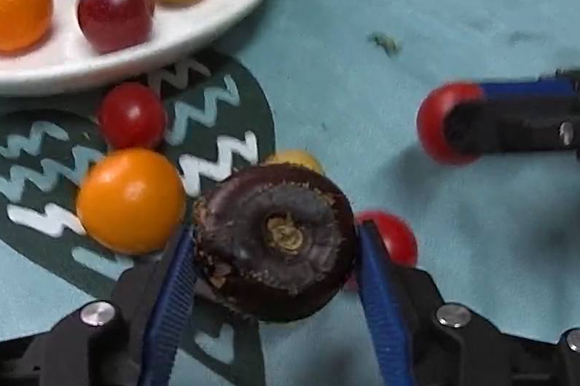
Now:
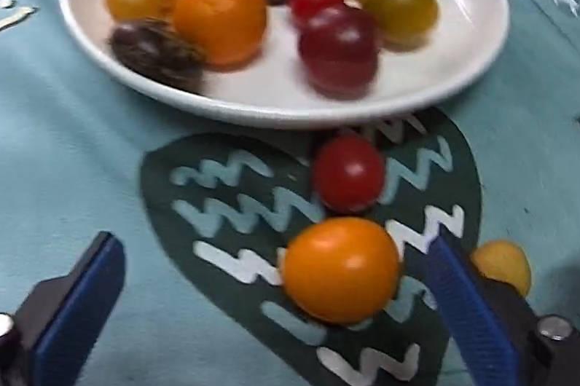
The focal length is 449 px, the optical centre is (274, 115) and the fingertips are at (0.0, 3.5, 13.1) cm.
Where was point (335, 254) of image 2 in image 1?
[117, 184]
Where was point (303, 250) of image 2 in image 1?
[89, 188]
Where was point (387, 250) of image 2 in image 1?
[166, 171]
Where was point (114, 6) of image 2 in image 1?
out of view
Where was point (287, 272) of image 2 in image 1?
[82, 214]
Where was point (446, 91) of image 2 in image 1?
[215, 28]
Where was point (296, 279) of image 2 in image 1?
[89, 217]
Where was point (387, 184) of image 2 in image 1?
[176, 126]
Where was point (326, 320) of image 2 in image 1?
[130, 252]
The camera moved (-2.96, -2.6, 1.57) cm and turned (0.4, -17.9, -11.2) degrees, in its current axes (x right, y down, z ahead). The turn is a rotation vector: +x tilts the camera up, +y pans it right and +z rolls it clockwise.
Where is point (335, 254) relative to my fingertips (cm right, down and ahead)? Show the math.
Same point in image 1: (117, 184)
Lens distortion: small
Without the rotation = (117, 184) rotated by (-0.4, 17.9, 11.2) degrees = (252, 166)
Shift in y = 166 − 254 = -88 px
Pixels from centre = 166 − 115 = 51 px
Depth = (focal length × move down − pixels from centre × move ahead) / shift = (449 × (-2.6) − 51 × 1.57) / (-88) = (-1167.4 − 80.07) / (-88) = -1247.47 / (-88) = 14.2 cm
Right of the camera ≈ 2.0 cm
Down from the camera ≈ 4.6 cm
Offset = (right, down, depth) − fingertips = (2.0, 4.6, 14.2) − (0.0, 3.5, 13.1) = (2.0, 1.1, 1.1) cm
Between the fingers? maybe
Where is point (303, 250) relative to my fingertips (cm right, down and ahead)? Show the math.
Same point in image 1: (89, 188)
Lens distortion: large, but it mostly cancels out here
Without the rotation = (89, 188) rotated by (-0.4, 17.9, 11.2) degrees = (228, 164)
Shift in y = 164 − 250 = -86 px
Pixels from centre = 164 − 115 = 49 px
Depth = (focal length × move down − pixels from centre × move ahead) / shift = (449 × (-2.6) − 49 × 1.57) / (-86) = (-1167.4 − 76.93) / (-86) = -1244.33 / (-86) = 14.5 cm
Right of the camera ≈ 1.0 cm
Down from the camera ≈ 4.5 cm
Offset = (right, down, depth) − fingertips = (1.0, 4.5, 14.5) − (0.0, 3.5, 13.1) = (1.0, 1.0, 1.4) cm
Between the fingers? maybe
